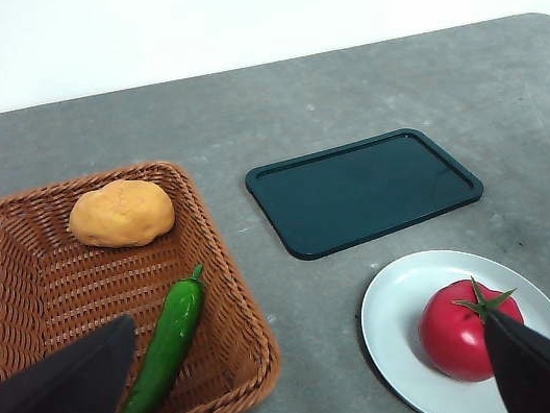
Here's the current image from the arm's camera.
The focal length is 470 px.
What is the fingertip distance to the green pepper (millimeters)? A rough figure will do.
approx 283 millimetres
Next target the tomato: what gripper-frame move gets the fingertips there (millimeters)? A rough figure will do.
Go 111 millimetres right, 145 millimetres down and 207 millimetres forward.
